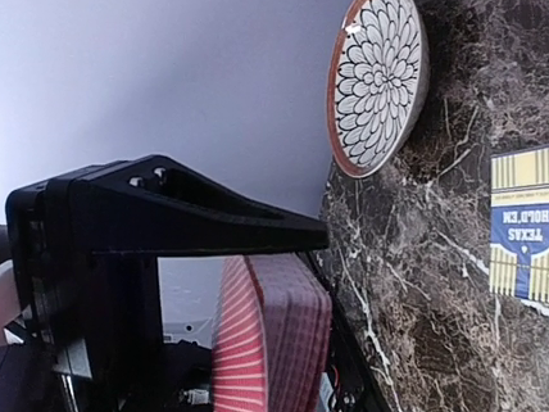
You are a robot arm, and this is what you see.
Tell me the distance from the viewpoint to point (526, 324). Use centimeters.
approx. 24.7 cm
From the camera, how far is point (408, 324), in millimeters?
approx. 387 mm
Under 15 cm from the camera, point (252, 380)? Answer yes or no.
yes
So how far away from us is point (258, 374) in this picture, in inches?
approx. 4.1 in
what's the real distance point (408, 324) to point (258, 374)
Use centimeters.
approx. 31.9 cm
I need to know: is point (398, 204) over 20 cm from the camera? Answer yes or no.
yes
